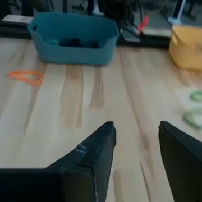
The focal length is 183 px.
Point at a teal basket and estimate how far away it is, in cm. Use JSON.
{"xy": [76, 36], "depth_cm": 52.4}
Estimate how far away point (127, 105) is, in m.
0.37
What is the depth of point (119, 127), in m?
0.32
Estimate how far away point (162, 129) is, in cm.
9.7
